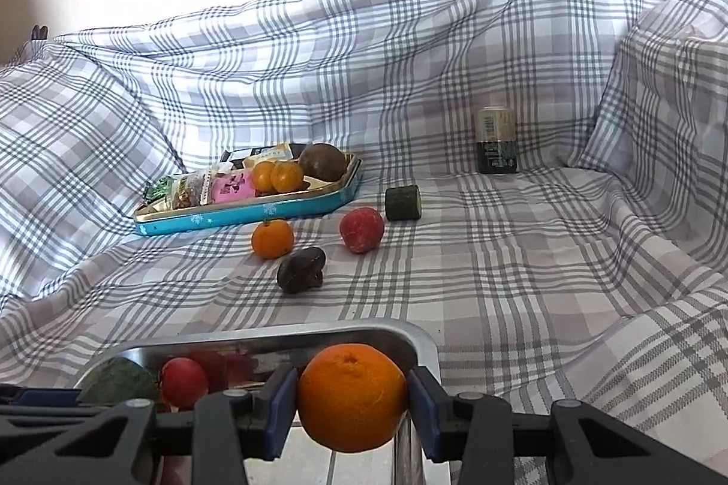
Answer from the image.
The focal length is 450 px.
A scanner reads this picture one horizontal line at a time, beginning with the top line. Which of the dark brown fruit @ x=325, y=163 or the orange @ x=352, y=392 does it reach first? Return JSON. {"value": "the dark brown fruit"}
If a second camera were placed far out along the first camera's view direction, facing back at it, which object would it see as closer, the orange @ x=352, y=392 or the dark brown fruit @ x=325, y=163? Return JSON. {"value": "the dark brown fruit"}
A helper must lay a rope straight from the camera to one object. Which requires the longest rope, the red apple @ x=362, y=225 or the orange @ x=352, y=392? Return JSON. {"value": "the red apple"}
